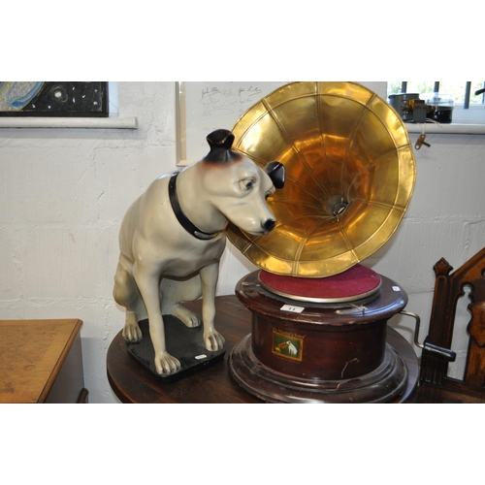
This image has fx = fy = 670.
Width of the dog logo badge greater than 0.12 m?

No.

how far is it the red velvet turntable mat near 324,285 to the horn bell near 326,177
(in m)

0.32

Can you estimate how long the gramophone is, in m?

0.72

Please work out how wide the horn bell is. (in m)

0.46

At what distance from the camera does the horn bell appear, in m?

1.69

